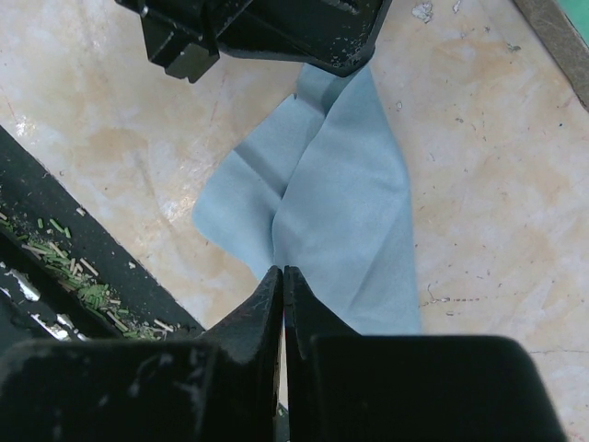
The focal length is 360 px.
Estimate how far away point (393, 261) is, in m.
0.166
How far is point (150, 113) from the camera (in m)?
0.150
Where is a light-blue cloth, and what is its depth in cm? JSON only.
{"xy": [311, 195], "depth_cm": 15.8}
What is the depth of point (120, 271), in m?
0.177
